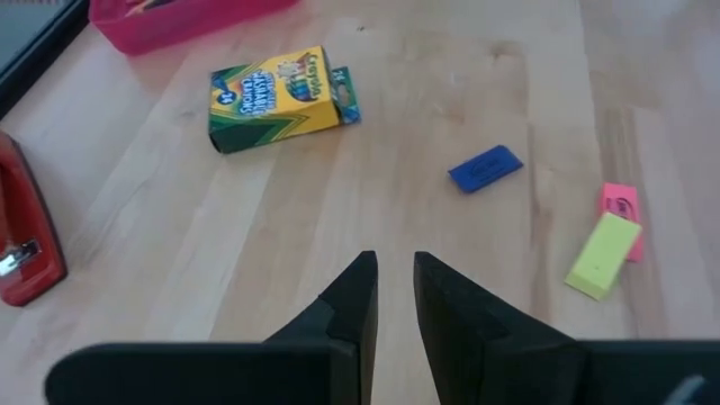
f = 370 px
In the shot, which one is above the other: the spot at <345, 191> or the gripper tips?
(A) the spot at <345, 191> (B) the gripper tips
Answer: (A)
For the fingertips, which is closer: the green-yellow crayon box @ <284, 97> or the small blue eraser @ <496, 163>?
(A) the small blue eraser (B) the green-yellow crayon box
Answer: (A)
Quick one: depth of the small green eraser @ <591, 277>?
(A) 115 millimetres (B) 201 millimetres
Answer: (B)
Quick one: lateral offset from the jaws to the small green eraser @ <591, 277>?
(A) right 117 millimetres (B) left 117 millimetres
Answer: (A)
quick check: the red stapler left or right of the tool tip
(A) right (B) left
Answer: (B)
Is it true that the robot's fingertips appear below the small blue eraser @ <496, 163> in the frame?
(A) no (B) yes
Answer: (B)
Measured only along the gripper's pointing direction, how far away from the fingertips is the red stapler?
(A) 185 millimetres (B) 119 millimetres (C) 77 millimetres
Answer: (B)
